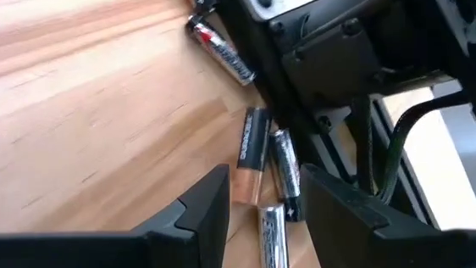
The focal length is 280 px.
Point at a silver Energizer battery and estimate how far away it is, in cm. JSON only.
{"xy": [199, 29], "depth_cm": 13.7}
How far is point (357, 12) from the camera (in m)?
0.098
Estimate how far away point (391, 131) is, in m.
0.185
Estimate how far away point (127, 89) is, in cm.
12.2
